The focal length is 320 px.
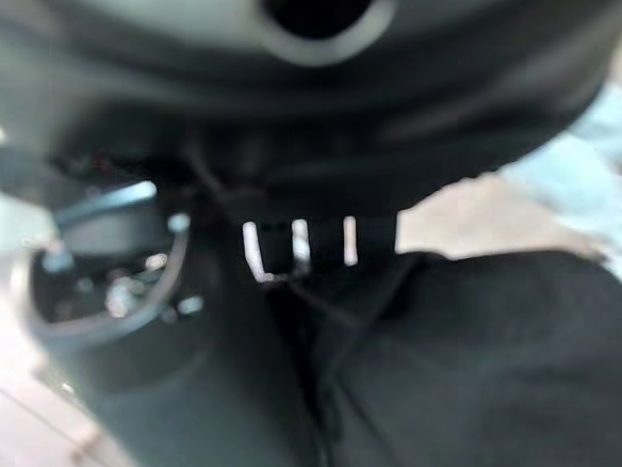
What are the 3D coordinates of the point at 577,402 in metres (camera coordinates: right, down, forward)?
(0.057, 0.036, 0.065)

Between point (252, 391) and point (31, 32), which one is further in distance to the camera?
point (252, 391)

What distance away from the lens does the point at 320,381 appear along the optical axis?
0.259 feet

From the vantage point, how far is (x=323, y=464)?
0.248 feet

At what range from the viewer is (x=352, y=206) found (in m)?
0.077

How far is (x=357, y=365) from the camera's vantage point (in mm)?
78

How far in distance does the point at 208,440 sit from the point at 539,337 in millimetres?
77

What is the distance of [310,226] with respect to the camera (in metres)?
0.110

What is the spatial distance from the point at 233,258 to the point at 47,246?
0.110 feet

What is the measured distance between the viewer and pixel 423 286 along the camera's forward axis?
0.090 metres

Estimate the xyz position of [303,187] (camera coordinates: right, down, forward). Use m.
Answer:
(-0.002, -0.010, 0.069)

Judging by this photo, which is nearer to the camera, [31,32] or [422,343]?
[31,32]

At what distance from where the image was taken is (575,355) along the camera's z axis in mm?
71

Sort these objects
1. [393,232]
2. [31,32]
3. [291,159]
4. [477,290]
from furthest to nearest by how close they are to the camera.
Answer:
[393,232] → [477,290] → [291,159] → [31,32]

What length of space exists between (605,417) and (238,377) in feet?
0.253

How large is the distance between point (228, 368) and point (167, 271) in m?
0.022

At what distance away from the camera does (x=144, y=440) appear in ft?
0.198

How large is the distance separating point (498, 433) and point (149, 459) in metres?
0.069

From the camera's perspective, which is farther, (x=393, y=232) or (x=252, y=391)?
(x=393, y=232)

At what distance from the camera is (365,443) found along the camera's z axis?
0.070 meters

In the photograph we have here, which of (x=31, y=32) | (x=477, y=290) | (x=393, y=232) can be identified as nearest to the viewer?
(x=31, y=32)

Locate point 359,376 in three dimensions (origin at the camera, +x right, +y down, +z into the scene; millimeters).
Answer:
(12, 34, 76)

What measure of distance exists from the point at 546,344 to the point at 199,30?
9.2 centimetres
